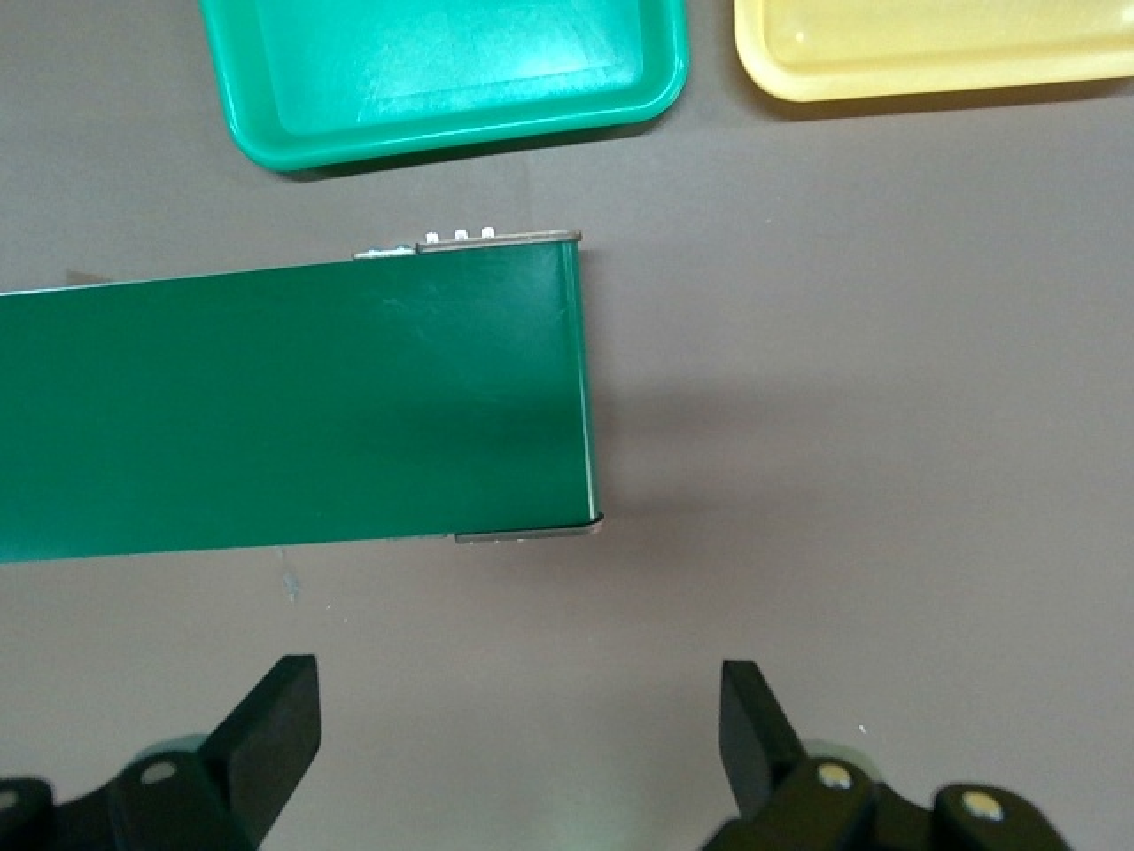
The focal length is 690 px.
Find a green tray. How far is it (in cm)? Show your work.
Location: (337, 80)
Edge pixels: (218, 85), (681, 85)
Size in the image = 681 - 218 = 463 px
Physical size ≈ 25.0 cm
Depth = focal length * physical size / size in the image = 690 * 25.0 / 463 = 37.3 cm
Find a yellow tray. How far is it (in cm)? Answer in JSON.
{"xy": [805, 48], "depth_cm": 37.4}
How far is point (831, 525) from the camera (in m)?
0.44
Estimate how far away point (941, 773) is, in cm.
48.7
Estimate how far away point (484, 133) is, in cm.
37.1
